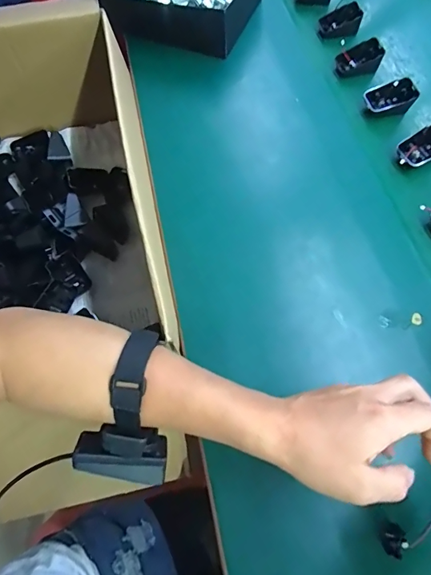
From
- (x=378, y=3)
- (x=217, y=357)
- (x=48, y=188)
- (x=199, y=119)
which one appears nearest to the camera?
(x=217, y=357)

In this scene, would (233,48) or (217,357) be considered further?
(233,48)

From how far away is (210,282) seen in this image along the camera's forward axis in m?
0.492

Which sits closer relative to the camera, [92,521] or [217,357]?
[217,357]

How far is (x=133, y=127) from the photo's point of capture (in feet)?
1.640

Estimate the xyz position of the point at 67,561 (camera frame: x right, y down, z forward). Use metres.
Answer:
(-0.160, 0.290, 0.458)

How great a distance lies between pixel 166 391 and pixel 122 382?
34mm

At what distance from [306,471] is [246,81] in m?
0.543

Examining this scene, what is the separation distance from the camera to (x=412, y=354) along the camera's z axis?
17.06 inches

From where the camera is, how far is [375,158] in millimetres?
548

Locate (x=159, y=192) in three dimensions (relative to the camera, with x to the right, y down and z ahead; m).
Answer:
(-0.079, -0.136, 0.533)

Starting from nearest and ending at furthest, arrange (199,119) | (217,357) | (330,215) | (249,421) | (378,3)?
(249,421)
(217,357)
(330,215)
(199,119)
(378,3)

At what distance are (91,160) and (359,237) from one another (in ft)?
1.567

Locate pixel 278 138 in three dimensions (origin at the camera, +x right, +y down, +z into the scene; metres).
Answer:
(0.093, -0.219, 0.545)

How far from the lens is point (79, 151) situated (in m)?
0.686

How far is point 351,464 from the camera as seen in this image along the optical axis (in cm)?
28.2

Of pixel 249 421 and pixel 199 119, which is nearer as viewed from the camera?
pixel 249 421

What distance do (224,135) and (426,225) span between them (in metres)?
0.303

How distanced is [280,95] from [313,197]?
18.9cm

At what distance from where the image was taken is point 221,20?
0.549 metres

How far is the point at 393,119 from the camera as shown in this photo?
58.0cm

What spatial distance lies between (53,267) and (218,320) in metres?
0.284

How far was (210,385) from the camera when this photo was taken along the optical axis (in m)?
0.306
